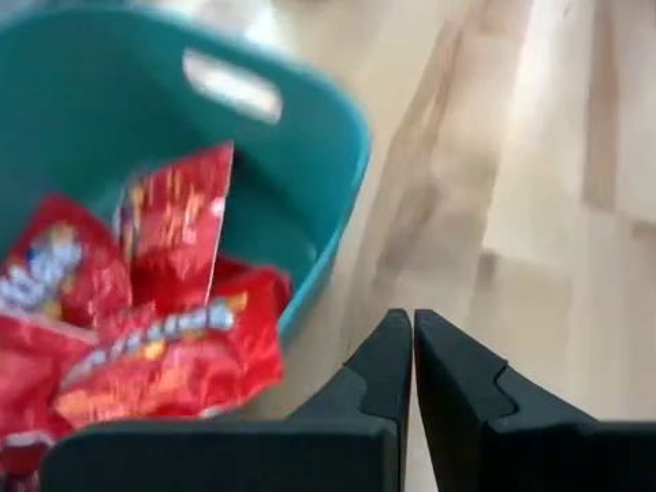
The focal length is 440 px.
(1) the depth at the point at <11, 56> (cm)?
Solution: 17.0
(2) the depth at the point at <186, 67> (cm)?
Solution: 18.3
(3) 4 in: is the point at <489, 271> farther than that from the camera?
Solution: Yes.
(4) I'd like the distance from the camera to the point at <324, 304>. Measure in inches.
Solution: 7.6
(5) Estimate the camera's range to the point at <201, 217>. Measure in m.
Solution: 0.181
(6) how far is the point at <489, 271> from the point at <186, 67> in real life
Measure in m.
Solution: 0.155
